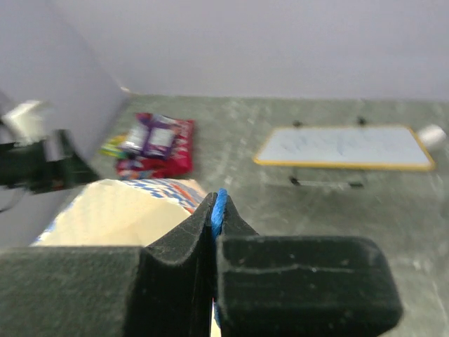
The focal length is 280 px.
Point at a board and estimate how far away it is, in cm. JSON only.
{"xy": [382, 147], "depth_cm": 50.7}
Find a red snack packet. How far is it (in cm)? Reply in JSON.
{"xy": [141, 168], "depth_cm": 72.7}
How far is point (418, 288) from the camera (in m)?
0.457
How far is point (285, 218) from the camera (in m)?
0.592
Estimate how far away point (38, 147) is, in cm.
44.6
